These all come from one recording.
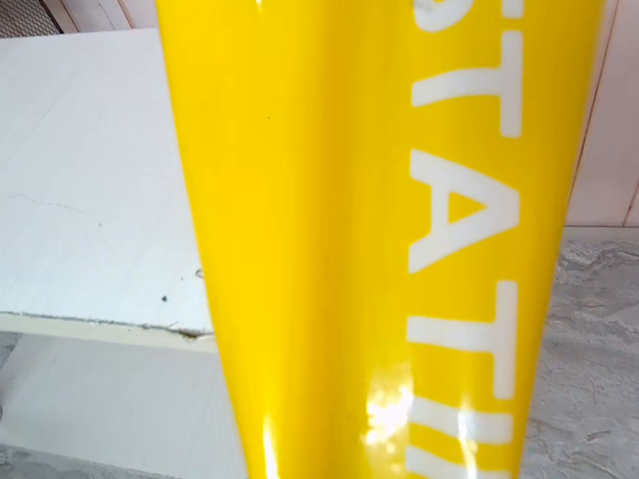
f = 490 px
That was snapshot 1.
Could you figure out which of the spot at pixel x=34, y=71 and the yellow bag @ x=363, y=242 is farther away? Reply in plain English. Checking the spot at pixel x=34, y=71 against the yellow bag @ x=363, y=242, the farther from the camera turns out to be the spot at pixel x=34, y=71.
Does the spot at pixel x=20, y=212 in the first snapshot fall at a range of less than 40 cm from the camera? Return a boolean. true
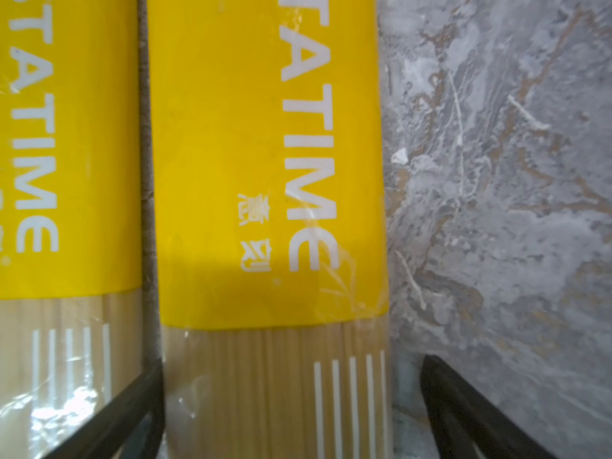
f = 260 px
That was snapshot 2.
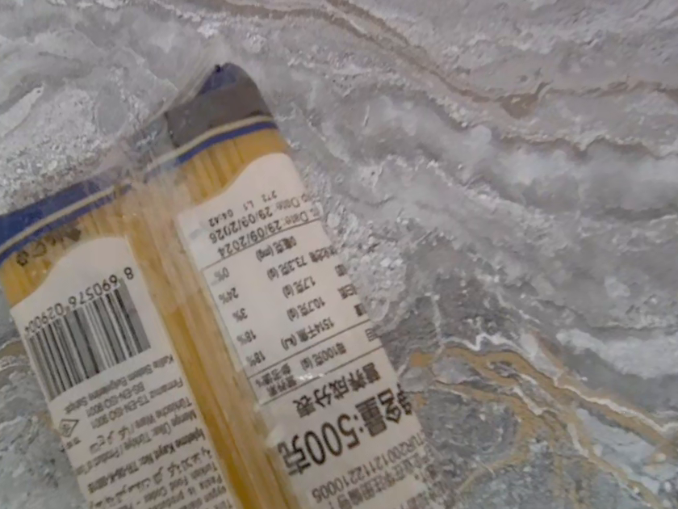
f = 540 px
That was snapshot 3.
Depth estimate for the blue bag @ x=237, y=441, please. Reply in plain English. Along the camera's viewing axis, the blue bag @ x=237, y=441 is 12.6 cm out.
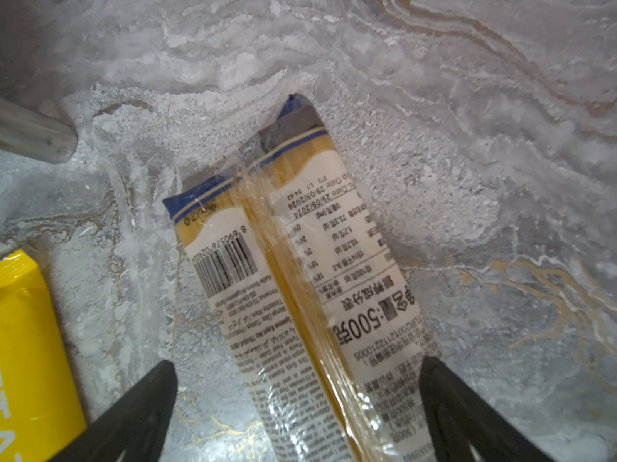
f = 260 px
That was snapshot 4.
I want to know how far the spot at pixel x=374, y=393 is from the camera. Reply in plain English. By my estimate, the spot at pixel x=374, y=393 is 10.6 cm from the camera.
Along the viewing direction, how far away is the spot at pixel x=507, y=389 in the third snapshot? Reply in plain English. In camera coordinates, the spot at pixel x=507, y=389 in the third snapshot has a depth of 16.0 cm.
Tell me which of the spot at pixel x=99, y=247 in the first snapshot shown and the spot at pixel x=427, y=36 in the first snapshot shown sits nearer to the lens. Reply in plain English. Of the spot at pixel x=99, y=247 in the first snapshot shown and the spot at pixel x=427, y=36 in the first snapshot shown, the lower depth value goes to the spot at pixel x=427, y=36 in the first snapshot shown.
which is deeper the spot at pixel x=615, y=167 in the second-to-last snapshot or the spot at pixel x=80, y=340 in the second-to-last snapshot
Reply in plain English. Seen from the camera, of the spot at pixel x=615, y=167 in the second-to-last snapshot and the spot at pixel x=80, y=340 in the second-to-last snapshot the further one is the spot at pixel x=615, y=167 in the second-to-last snapshot.
